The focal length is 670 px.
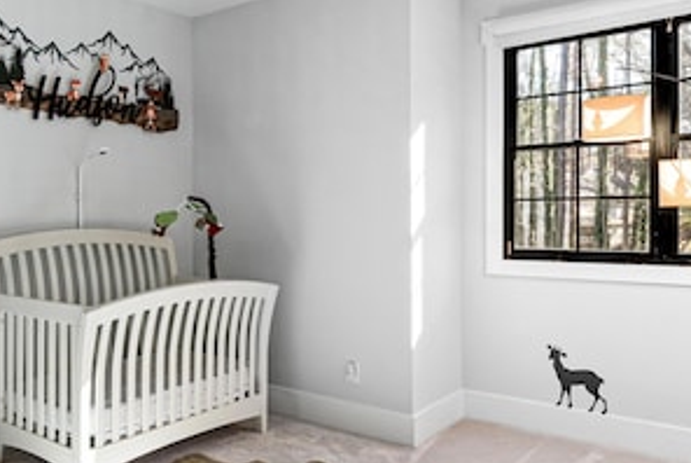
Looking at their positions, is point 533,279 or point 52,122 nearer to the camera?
point 52,122

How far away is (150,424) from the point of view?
2.85 m

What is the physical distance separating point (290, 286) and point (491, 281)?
3.56ft

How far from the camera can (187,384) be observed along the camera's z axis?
3037 mm

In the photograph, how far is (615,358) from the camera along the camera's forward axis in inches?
145

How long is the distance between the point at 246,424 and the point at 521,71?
2405 mm

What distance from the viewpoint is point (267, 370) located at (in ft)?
12.4

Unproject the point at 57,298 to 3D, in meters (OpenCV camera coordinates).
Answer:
(-1.43, 0.33, 3.10)

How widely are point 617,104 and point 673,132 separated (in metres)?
0.34

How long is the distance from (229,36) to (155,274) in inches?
59.3

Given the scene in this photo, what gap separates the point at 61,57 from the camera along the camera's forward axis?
325cm

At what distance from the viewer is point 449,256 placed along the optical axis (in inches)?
152

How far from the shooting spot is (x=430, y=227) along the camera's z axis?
3651mm

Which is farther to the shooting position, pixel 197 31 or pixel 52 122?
pixel 197 31

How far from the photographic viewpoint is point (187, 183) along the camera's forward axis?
163 inches

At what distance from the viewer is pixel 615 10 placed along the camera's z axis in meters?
3.56

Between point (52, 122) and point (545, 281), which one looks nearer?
point (52, 122)

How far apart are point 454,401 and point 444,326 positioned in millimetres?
418

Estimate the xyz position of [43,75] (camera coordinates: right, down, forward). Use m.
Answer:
(-1.53, -0.79, 3.14)

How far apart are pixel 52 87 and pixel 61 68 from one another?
129 millimetres

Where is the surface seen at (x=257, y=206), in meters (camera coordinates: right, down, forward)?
(-0.53, -0.14, 3.92)
